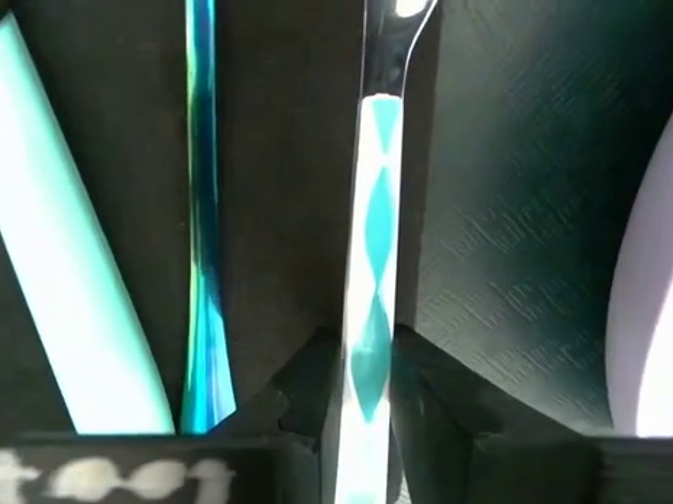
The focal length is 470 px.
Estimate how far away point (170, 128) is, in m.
0.090
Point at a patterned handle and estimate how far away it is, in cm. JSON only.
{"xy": [366, 323], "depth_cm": 9.8}
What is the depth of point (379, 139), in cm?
9.4
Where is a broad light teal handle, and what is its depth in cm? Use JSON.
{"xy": [73, 288], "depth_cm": 9.8}
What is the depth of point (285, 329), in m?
0.109
